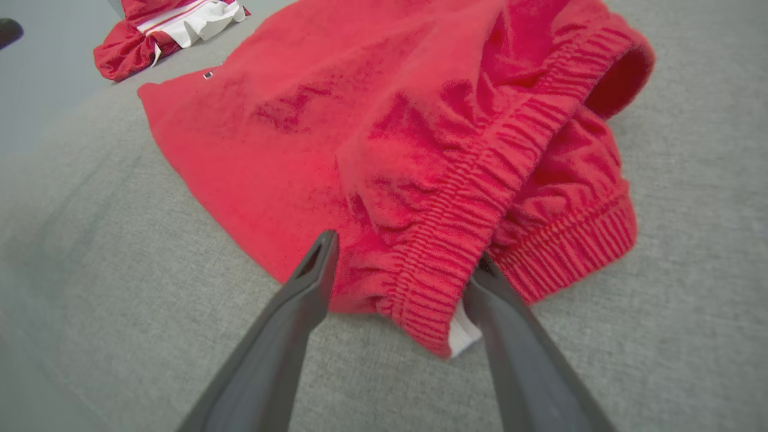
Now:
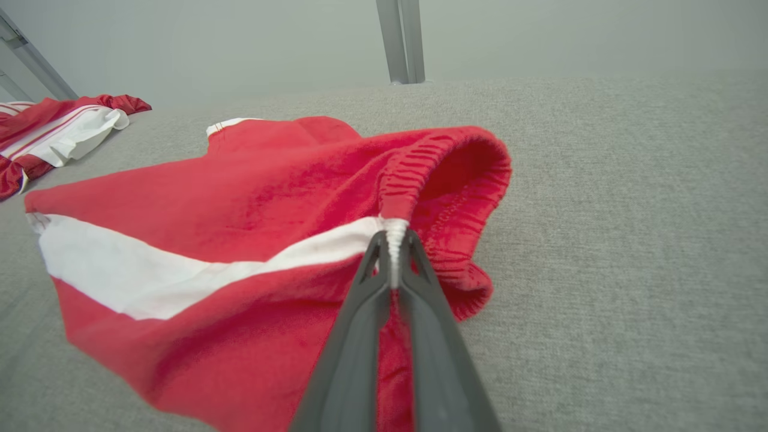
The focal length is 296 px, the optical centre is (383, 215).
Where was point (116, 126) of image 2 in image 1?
[235, 17]
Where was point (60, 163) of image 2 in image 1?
[188, 43]
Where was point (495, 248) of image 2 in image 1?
[690, 75]
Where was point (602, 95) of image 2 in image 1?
out of view
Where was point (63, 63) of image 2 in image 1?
out of view
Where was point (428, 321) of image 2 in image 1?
on the gripper
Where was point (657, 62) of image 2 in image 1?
out of view
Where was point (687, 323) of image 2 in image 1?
out of view
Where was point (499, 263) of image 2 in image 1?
[698, 85]
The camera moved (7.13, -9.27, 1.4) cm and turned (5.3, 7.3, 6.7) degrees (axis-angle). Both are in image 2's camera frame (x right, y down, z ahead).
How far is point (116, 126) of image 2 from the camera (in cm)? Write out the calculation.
In image 1: (235, 17)
Lens distortion: too large to triangulate
Estimated depth ≈ 38.8 cm
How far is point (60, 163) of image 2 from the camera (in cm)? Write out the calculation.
In image 1: (188, 43)
Lens distortion: too large to triangulate
Estimated depth ≈ 34.2 cm
